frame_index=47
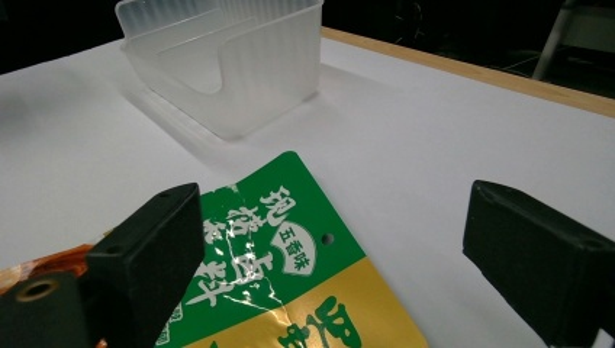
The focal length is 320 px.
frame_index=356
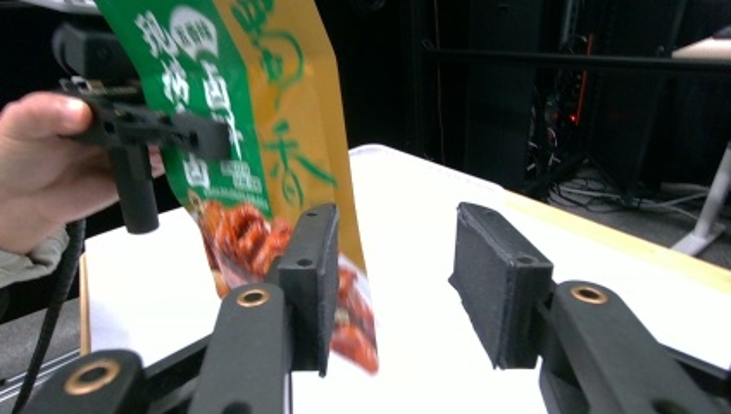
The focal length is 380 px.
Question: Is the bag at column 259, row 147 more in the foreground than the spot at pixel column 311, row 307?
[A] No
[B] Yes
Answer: A

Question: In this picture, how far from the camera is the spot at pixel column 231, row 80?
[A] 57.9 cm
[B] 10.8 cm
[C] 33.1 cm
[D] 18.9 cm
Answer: D

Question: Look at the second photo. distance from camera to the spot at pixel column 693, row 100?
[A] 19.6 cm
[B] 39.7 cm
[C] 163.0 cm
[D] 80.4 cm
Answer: C

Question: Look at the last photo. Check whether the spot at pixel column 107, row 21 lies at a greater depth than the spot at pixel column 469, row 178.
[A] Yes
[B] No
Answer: B

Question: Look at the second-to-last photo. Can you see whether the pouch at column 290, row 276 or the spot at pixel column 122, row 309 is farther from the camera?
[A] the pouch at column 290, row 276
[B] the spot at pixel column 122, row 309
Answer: A

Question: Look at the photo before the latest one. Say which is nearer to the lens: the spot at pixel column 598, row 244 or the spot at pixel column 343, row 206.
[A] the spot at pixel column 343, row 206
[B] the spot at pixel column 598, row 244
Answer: B

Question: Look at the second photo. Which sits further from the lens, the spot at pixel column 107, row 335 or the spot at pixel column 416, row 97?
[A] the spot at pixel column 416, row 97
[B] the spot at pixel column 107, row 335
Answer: A

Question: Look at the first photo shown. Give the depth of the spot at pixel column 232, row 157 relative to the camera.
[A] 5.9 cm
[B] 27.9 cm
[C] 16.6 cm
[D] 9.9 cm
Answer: B

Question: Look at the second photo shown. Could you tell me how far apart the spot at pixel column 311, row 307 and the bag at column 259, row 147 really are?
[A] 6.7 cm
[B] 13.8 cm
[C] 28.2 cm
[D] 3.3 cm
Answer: B

